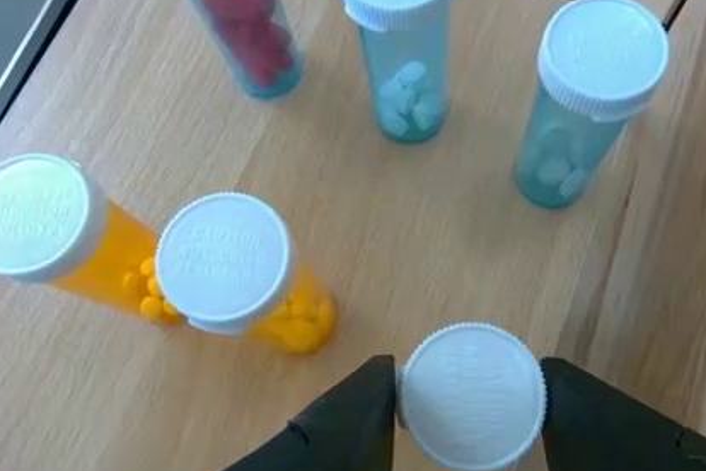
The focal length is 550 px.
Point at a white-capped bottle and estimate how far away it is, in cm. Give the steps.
Pixel: (469, 396)
Edge pixels: (399, 398), (546, 398)
Size in pixels = 546 - 399 = 147 px
Real size: about 2.5 cm
Depth = focal length * real size / size in pixels = 550 * 2.5 / 147 = 9.4 cm
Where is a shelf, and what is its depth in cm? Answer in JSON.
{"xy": [696, 200], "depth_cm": 21.4}
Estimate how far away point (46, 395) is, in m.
0.155
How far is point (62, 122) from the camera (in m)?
0.180
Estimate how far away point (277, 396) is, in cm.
15.5
